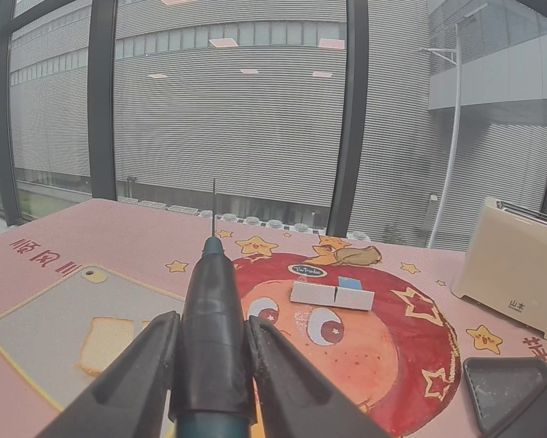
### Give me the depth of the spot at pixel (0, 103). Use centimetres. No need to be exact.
118

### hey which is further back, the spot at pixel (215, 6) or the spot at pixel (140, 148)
spot at pixel (140, 148)

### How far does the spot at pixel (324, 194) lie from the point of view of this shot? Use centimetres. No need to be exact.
133

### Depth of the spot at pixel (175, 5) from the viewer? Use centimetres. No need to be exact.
102

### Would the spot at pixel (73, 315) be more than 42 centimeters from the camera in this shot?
No.

